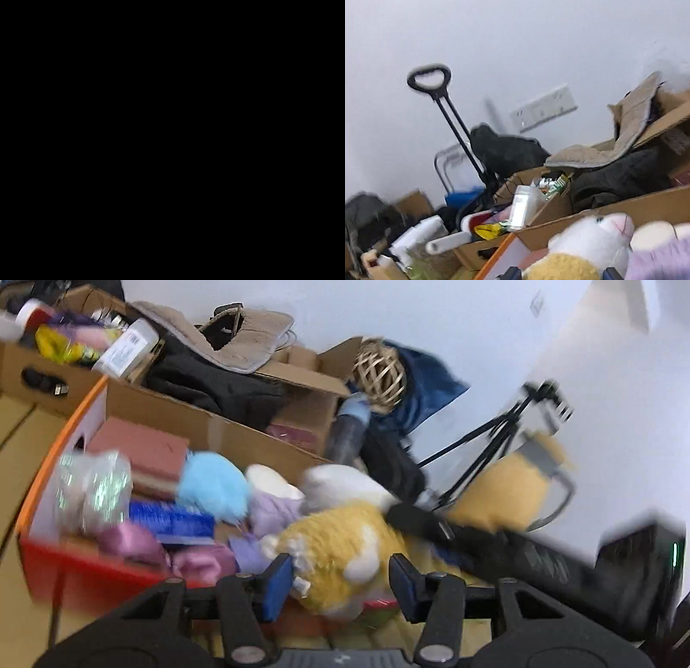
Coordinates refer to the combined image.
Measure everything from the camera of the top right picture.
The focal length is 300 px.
Which is at a greater distance from the camera, the spot at column 409, row 145 or the lilac cloth located at column 672, row 268?
Options: the spot at column 409, row 145 | the lilac cloth located at column 672, row 268
Answer: the spot at column 409, row 145
Could you work out the distance between the lilac cloth located at column 672, row 268 and the spot at column 361, row 231?
Options: 7.3 feet | 3.6 feet | 5.1 feet
Answer: 5.1 feet
Who's farther from the camera here, the spot at column 442, row 176 or the spot at column 609, row 36?
Options: the spot at column 442, row 176 | the spot at column 609, row 36
Answer: the spot at column 442, row 176
The spot at column 356, row 192 vs the spot at column 361, row 231: is the first one nearer the camera?
Options: No | Yes
Answer: No
Check the photo: how much farther is the spot at column 374, row 59 than the spot at column 562, row 1?
Options: 0.4 feet | 0.8 feet | 3.0 feet | 1.6 feet
Answer: 1.6 feet
